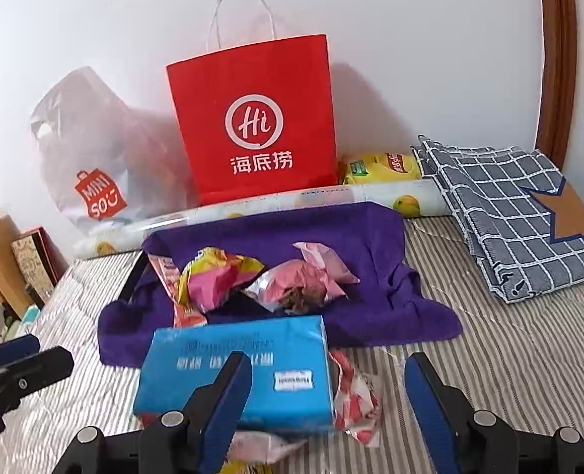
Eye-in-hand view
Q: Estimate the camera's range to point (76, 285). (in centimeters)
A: 44.1cm
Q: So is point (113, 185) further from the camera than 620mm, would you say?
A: No
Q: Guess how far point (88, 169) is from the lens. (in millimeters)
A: 417mm
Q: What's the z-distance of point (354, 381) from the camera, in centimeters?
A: 20.3cm
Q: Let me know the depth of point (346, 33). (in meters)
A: 0.449m
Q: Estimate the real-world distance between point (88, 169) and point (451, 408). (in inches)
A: 21.2in
